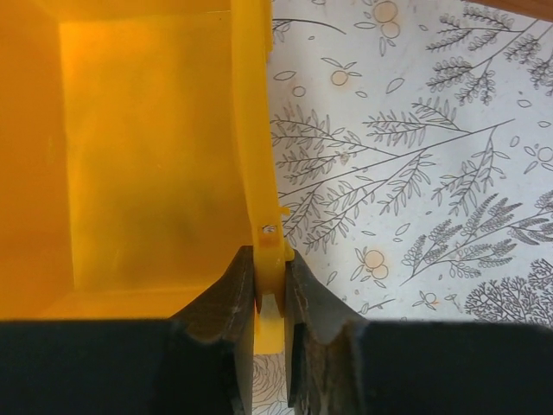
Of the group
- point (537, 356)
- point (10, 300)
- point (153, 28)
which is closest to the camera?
point (537, 356)

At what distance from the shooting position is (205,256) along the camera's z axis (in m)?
0.196

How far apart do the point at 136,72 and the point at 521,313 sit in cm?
24.0

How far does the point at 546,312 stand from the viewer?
0.648 feet

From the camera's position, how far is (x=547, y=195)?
197mm

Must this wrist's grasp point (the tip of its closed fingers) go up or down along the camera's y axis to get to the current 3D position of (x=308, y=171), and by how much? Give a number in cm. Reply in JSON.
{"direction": "up", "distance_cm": 3.9}

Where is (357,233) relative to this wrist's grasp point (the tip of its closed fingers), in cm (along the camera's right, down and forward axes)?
(4.5, -0.6, 4.9)

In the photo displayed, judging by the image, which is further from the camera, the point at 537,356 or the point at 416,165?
the point at 416,165

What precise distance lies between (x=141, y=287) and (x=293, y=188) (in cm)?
9.6

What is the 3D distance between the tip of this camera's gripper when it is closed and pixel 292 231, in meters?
0.050

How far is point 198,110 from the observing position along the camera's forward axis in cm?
19.5

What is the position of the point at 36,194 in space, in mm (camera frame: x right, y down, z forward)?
(-114, -6, 175)

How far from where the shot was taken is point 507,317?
0.649 ft

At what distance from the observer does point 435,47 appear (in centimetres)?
19.7

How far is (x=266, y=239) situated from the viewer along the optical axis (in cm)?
12.5

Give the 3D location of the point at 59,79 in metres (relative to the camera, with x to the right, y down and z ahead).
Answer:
(-0.113, -0.067, 0.192)

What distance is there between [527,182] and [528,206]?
0.041 ft

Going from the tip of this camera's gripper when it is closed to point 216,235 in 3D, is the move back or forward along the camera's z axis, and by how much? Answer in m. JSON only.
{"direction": "forward", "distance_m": 0.046}

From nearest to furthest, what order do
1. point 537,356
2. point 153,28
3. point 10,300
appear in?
point 537,356 < point 10,300 < point 153,28

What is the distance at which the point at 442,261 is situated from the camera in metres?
0.198

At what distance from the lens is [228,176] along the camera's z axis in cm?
19.5

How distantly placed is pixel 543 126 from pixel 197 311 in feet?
0.676

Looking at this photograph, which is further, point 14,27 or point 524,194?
point 524,194

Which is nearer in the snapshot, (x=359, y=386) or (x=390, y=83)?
(x=359, y=386)

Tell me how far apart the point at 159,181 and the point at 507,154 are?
184 millimetres

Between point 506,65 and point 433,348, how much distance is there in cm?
21.5

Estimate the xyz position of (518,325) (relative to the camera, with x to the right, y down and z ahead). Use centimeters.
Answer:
(2.2, 1.1, 3.3)
